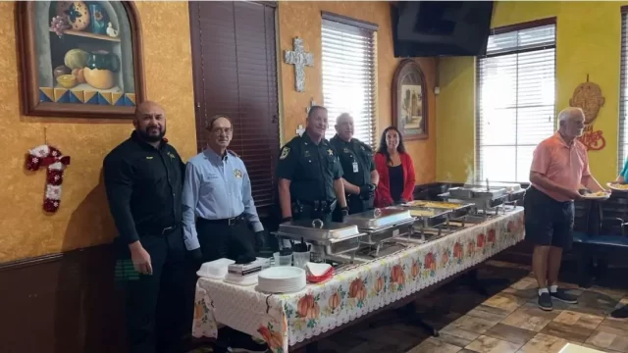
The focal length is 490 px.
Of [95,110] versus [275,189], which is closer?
[95,110]

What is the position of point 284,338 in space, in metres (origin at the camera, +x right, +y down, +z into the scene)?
(-0.12, 0.66, 1.99)

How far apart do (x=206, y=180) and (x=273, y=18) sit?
1562 millimetres

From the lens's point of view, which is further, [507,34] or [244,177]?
[507,34]

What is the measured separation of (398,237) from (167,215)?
4.50 ft

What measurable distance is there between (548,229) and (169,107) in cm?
285

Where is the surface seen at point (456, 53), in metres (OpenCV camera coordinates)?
(1.42, -1.22, 4.84)

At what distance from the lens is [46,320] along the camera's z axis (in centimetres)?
252

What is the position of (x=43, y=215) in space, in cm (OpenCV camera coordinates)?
(-139, 20, 251)

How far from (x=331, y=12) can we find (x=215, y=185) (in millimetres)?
2118

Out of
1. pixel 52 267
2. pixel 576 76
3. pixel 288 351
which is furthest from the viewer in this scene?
pixel 576 76

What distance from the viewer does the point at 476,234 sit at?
3.39 m

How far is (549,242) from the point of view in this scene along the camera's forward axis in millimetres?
3670

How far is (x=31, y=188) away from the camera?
2.46 meters

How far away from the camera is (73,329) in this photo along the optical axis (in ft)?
8.61

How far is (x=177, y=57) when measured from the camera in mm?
3033

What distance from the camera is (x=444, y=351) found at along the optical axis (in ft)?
9.83

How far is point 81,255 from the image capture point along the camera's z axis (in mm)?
2656

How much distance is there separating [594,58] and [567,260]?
6.10 ft

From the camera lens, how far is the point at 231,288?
219 cm

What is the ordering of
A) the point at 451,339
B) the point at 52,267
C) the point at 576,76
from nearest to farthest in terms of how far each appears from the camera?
the point at 52,267 < the point at 451,339 < the point at 576,76

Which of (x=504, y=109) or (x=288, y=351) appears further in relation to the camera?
(x=504, y=109)

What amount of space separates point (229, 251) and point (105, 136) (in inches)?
37.4
